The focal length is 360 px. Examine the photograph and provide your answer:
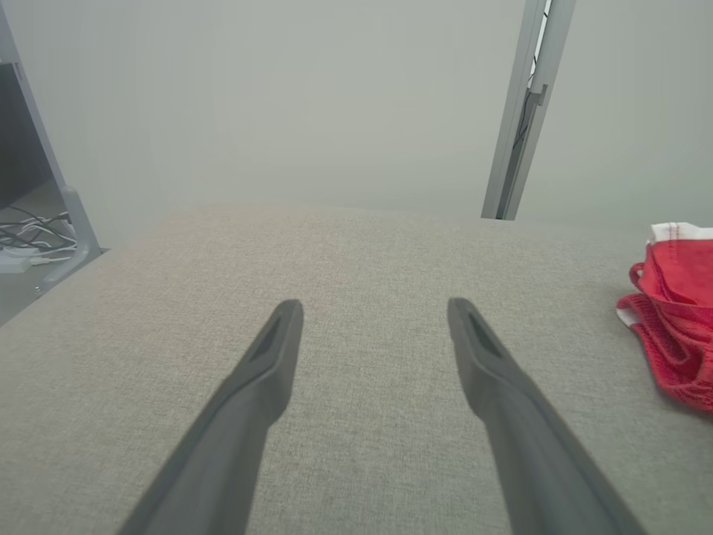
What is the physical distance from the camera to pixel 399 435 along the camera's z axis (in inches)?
7.40

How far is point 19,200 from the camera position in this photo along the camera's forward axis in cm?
139.0

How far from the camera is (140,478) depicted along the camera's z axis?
177 millimetres

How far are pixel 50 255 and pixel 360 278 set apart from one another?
1.174m

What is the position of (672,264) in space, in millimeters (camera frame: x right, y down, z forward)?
(222, -2, 237)

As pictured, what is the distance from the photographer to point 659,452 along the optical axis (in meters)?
0.175

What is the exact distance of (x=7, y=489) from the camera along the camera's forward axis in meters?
0.176

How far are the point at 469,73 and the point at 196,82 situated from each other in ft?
1.639

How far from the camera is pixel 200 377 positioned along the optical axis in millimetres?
225

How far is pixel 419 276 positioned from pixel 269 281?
0.126 meters

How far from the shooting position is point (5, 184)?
1.372 metres

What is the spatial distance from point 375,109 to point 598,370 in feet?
1.920

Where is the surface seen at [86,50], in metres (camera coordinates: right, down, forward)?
(-0.511, -0.411, 0.715)

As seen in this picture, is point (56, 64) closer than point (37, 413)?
No

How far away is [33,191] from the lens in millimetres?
1463

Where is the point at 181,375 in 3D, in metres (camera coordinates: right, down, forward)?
(-0.107, 0.066, 0.226)

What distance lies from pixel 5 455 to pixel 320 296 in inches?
7.91

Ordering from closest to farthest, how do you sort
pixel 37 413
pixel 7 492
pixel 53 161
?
1. pixel 7 492
2. pixel 37 413
3. pixel 53 161

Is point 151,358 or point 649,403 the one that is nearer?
point 649,403

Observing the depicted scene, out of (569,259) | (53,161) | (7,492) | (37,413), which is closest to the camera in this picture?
(7,492)

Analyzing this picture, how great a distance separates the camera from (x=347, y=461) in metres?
0.178

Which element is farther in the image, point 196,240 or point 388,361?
point 196,240

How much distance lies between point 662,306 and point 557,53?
1.760ft
